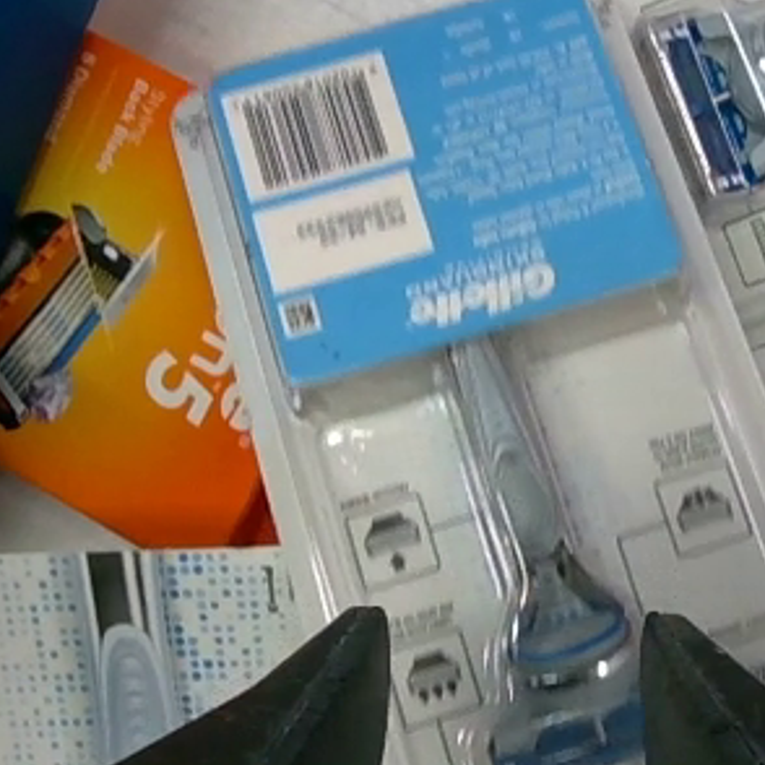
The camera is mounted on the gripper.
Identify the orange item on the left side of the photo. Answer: It is an orange package of razor blades or a razor.
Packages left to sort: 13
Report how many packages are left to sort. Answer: 13 packages
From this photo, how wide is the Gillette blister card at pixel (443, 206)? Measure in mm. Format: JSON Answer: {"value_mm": 77}
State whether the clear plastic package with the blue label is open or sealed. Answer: It looks sealed.
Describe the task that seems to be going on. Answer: The gripper seems to be picking up or sorting packaged razors from a pile.
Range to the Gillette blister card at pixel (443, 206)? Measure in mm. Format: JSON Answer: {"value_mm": 196}
